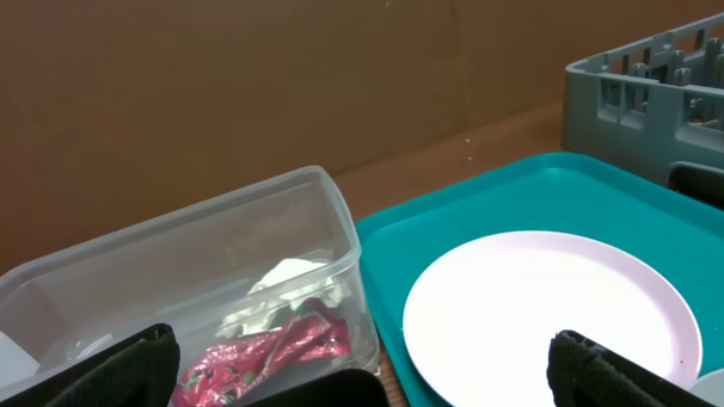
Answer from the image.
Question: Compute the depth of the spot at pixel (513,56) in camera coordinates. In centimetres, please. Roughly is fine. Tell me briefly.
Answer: Maybe 62 centimetres.

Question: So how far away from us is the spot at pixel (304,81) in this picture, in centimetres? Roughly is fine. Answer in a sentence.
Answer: Its depth is about 56 centimetres.

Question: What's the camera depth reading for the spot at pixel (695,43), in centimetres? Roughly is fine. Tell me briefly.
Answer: Somewhere near 52 centimetres.

